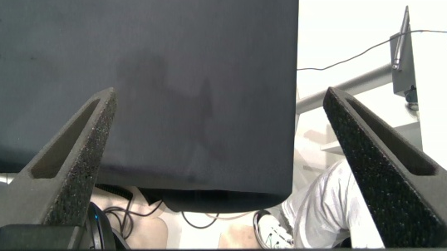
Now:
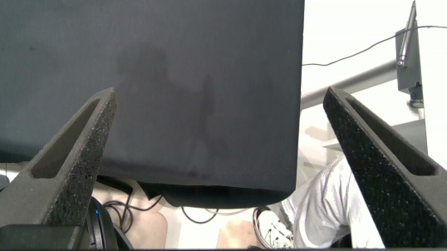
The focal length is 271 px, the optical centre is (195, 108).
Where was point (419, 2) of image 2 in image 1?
[412, 7]
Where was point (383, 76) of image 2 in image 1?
[379, 79]
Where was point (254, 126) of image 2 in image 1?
[251, 131]
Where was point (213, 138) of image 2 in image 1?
[211, 143]
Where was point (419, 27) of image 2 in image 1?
[412, 31]
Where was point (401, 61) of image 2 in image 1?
[396, 64]
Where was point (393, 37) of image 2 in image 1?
[387, 42]
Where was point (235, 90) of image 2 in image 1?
[232, 95]
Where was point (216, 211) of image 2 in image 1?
[216, 216]
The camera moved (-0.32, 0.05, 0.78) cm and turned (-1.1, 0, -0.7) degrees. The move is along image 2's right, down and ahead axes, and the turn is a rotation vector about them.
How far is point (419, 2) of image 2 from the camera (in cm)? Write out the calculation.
Match in image 1: (412, 7)
Lens distortion: small
Corrected for the turn = (412, 7) rotated by (1.1, 0, 0.7) degrees = (415, 4)
Disparity in x = 415 − 419 = -4 px, too small to triangulate
Depth ≈ 58.6 cm
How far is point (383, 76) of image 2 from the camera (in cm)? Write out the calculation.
Match in image 1: (379, 79)
Lens distortion: small
Corrected for the turn = (379, 79) rotated by (1.1, 0, 0.7) degrees = (380, 76)
Disparity in x = 380 − 383 = -3 px, too small to triangulate
Depth ≈ 71.3 cm
